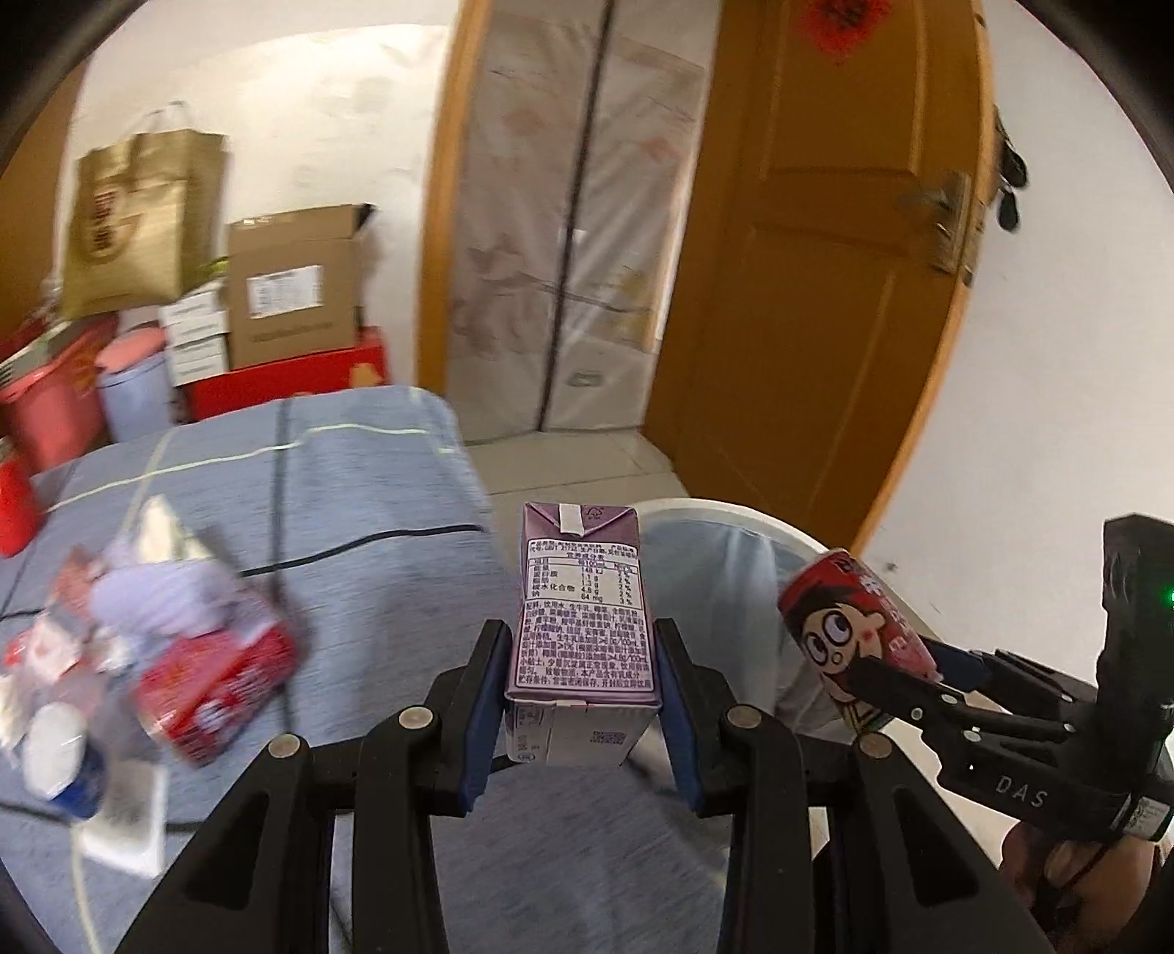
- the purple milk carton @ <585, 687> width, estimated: 1.3 inches
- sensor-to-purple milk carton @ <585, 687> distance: 3.9 inches
